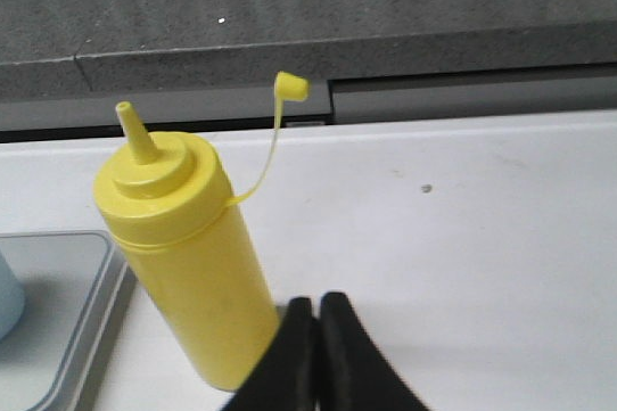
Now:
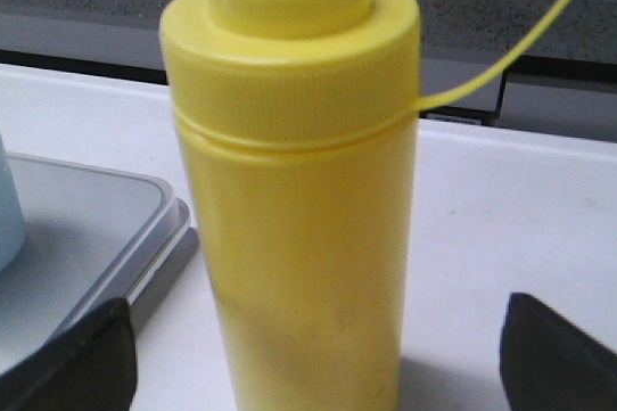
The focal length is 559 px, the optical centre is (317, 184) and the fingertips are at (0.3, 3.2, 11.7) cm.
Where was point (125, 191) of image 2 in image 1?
[79, 246]
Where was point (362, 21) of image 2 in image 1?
[190, 177]
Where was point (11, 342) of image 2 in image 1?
[44, 362]
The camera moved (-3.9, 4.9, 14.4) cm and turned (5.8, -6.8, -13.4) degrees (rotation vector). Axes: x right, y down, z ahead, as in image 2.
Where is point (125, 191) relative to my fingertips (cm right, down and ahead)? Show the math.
In image 1: (79, 246)
Lens distortion: small
Corrected for the turn = (79, 246) rotated by (-5.8, 6.8, 13.4) degrees = (137, 252)
Parallax in y = 252 - 191 = 61 px
Pixels from centre = 252 - 184 = 68 px
Depth = (focal length × move down - pixels from centre × move ahead) / parallax = (559 × 4.9 - 68 × 14.4) / 61 = (2739.1 - 979.2) / 61 = 1759.9 / 61 = 28.9 cm
Right of the camera = (x - centre x) × depth / focal length = (125 - 317) × 28.9 / 559 = -9.9 cm
Down from the camera = (y - centre y) × depth / focal length = (191 - 184) × 28.9 / 559 = 0.4 cm
From the fingertips = (right, down, depth) - fingertips = (-9.9, 0.4, 28.9) - (0.3, 3.2, 11.7) = (-10.2, -2.8, 17.2) cm
Is that point where the fingertips would close? no
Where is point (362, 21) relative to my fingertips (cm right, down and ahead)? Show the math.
In image 1: (190, 177)
Lens distortion: small
Corrected for the turn = (190, 177) rotated by (-5.8, 6.8, 13.4) degrees = (256, 212)
Parallax in y = 212 - 21 = 191 px
Pixels from centre = 212 - 184 = 28 px
Depth = (focal length × move down - pixels from centre × move ahead) / parallax = (559 × 4.9 - 28 × 14.4) / 191 = (2739.1 - 403.2) / 191 = 2335.9 / 191 = 12.2 cm
Right of the camera = (x - centre x) × depth / focal length = (362 - 317) × 12.2 / 559 = 1.0 cm
Down from the camera = (y - centre y) × depth / focal length = (21 - 184) × 12.2 / 559 = -3.6 cm
From the fingertips = (right, down, depth) - fingertips = (1.0, -3.6, 12.2) - (0.3, 3.2, 11.7) = (0.7, -6.8, 0.5) cm
Is that point where the fingertips would close? no
